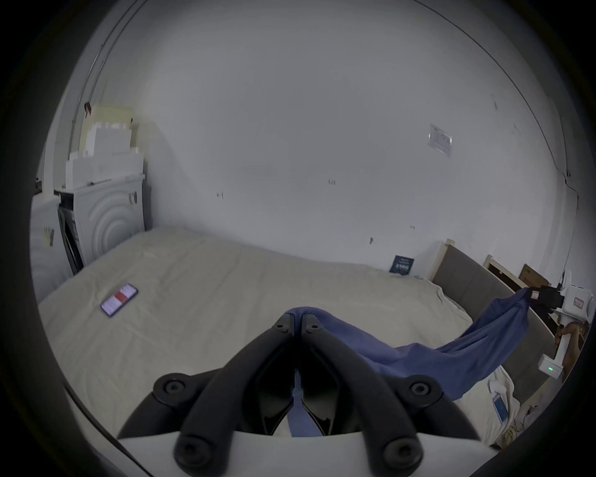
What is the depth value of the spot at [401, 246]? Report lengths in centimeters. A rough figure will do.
108 cm

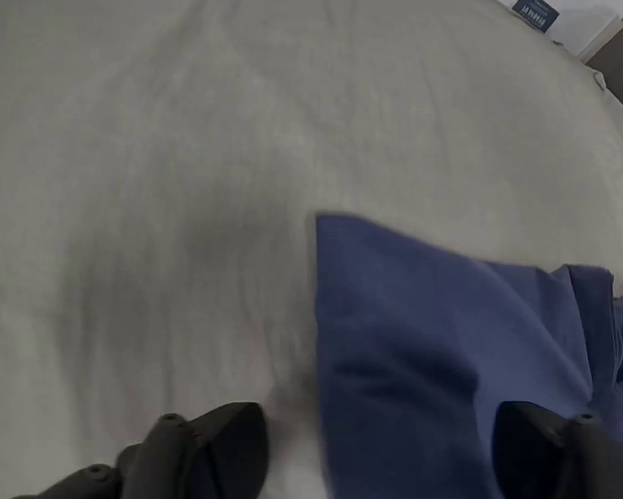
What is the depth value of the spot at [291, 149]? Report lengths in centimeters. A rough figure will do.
17 cm

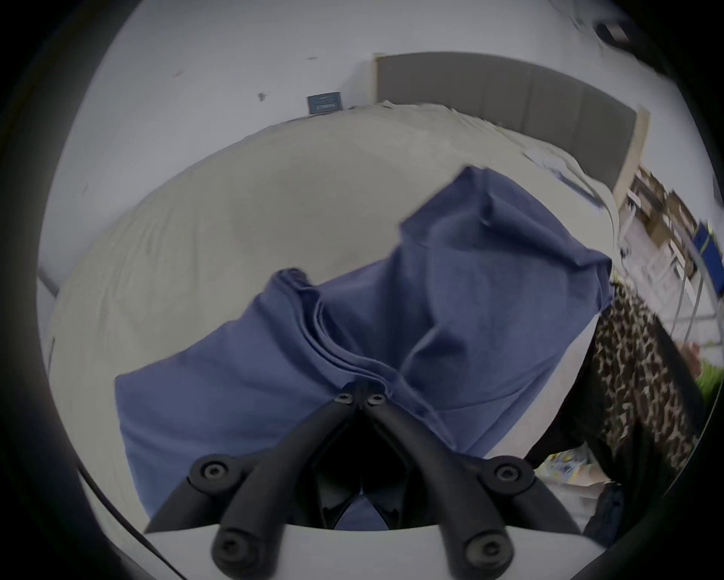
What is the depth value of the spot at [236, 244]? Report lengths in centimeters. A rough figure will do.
21 cm

